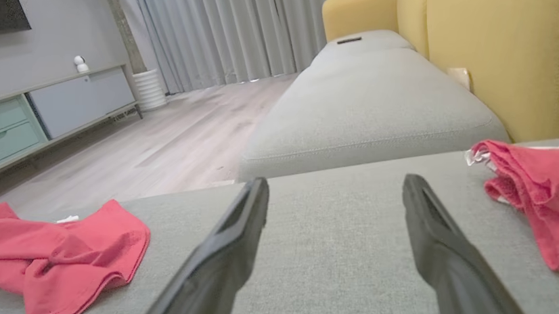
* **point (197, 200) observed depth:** 472 mm.
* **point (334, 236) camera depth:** 307 mm.
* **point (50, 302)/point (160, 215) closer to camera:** Point (50, 302).
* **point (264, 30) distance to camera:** 3691 mm.
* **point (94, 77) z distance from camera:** 2746 mm.
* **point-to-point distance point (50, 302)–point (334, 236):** 255 mm.
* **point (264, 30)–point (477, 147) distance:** 3655 mm.
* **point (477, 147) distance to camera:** 319 mm.
